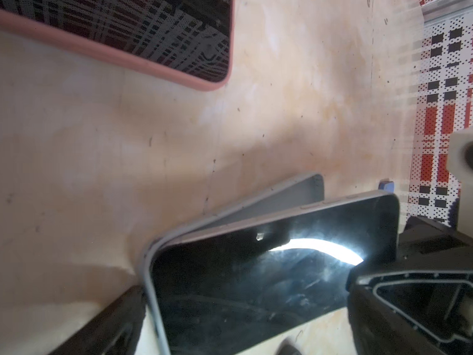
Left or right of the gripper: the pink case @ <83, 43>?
In the photo, the pink case @ <83, 43> is found to the left of the gripper.

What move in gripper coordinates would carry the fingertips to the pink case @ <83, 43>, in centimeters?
The TCP reaches the pink case @ <83, 43> after a tool-frame translation of 5.3 centimeters left, 9.4 centimeters up and 2.1 centimeters forward.

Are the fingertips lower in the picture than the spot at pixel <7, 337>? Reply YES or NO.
NO.

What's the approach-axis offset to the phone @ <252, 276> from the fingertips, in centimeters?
Looking down the gripper's axis, the fingertips are behind the phone @ <252, 276> by 1.5 centimeters.

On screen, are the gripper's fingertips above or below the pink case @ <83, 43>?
The gripper's fingertips appear below the pink case @ <83, 43> in the image.

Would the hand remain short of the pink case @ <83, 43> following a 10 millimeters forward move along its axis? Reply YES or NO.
YES

